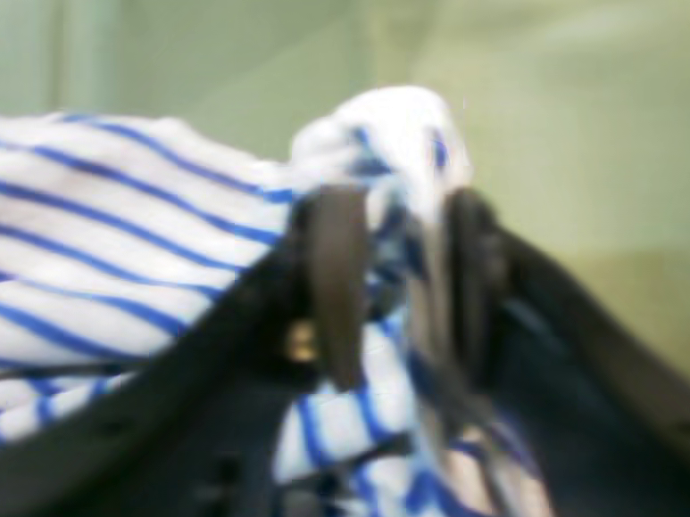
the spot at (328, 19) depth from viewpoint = 226 mm.
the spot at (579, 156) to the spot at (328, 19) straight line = 130 mm.
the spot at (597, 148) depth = 166 mm.
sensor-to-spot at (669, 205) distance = 150 mm.
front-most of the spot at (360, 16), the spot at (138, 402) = The spot at (138, 402).
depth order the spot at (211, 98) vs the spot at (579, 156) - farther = The spot at (211, 98).
